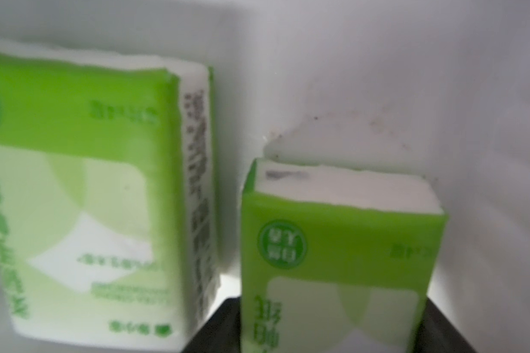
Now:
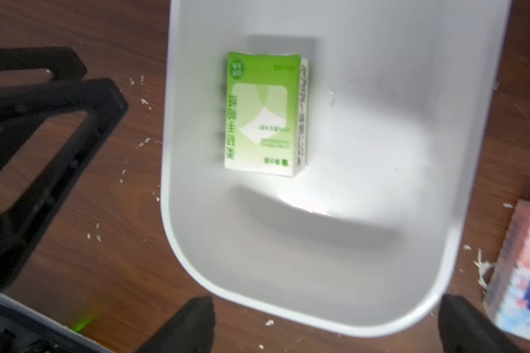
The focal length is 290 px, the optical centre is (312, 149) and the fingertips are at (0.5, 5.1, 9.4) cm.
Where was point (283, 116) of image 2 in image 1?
[142, 235]
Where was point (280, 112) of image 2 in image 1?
[131, 227]
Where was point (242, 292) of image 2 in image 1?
out of view
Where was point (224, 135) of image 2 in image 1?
out of view
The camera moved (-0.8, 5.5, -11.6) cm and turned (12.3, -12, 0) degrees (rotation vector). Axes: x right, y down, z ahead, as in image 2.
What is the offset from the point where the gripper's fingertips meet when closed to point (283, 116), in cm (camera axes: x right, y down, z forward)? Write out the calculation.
Match in image 1: (142, 235)
Lens distortion: small
With the camera's turn undone = (142, 235) rotated by (-12.3, 12, 0) degrees = (205, 296)
Disparity in y = 296 − 116 = 180 px
Pixels from centre = 296 − 149 = 147 px
Depth = (focal length × move down − pixels from centre × move ahead) ÷ disparity = (290 × 5.5 − 147 × (-11.6)) ÷ 180 = (1595 − (-1705.2)) ÷ 180 = 3300.2 ÷ 180 = 18.3 cm
Right of the camera ≈ -1.8 cm
Down from the camera ≈ -1.9 cm
Offset = (right, down, depth) − fingertips = (-1.8, -1.9, 18.3) − (0.5, 5.1, 9.4) = (-2.3, -7.0, 8.9) cm
Between the fingers? no
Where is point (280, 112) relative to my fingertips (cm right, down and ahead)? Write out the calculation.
Match in image 1: (131, 227)
Lens distortion: small
With the camera's turn undone = (131, 227) rotated by (-12.3, 12, 0) degrees = (196, 287)
Disparity in y = 287 − 112 = 175 px
Pixels from centre = 287 − 149 = 138 px
Depth = (focal length × move down − pixels from centre × move ahead) ÷ disparity = (290 × 5.5 − 138 × (-11.6)) ÷ 175 = (1595 − (-1600.8)) ÷ 175 = 3195.8 ÷ 175 = 18.3 cm
Right of the camera = (x − centre x) × depth ÷ focal length = (280 − 312) × 18.3 ÷ 290 = -2.0 cm
Down from the camera = (y − centre y) × depth ÷ focal length = (112 − 149) × 18.3 ÷ 290 = -2.3 cm
Offset = (right, down, depth) − fingertips = (-2.0, -2.3, 18.3) − (0.5, 5.1, 9.4) = (-2.5, -7.4, 8.9) cm
Between the fingers? no
